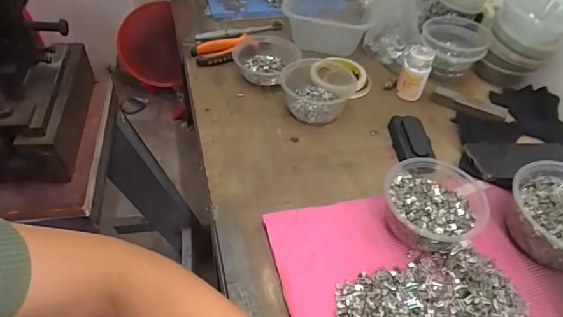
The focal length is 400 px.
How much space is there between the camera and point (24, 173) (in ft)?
1.815

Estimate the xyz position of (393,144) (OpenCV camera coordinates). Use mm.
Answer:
(168, -21, 607)

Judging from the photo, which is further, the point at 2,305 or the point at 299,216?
the point at 299,216

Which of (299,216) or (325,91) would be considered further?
(325,91)

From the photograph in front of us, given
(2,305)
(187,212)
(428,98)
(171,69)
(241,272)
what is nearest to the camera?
(2,305)

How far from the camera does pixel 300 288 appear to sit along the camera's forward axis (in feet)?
1.431

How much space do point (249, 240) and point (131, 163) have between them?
507 millimetres

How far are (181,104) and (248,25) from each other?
0.939 meters

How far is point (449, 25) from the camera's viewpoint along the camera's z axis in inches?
29.22

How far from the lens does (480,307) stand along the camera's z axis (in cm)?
41.2

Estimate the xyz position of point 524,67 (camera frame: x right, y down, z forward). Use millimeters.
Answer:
(414, -155, 690)

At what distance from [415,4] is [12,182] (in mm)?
710

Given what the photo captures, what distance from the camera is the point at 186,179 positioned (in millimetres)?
1468

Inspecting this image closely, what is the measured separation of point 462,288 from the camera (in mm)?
437

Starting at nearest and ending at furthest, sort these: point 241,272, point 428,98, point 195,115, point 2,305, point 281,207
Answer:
point 2,305 → point 241,272 → point 281,207 → point 195,115 → point 428,98

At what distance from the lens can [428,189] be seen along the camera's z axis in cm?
47.9

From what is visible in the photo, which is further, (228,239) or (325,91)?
(325,91)

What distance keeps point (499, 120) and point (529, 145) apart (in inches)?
2.23

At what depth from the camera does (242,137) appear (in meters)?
0.596

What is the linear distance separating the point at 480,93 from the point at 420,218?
362 mm

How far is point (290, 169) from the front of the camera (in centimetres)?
56.5

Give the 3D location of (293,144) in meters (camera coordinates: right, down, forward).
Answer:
(0.018, -0.021, 0.596)

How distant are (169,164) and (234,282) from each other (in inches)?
43.13
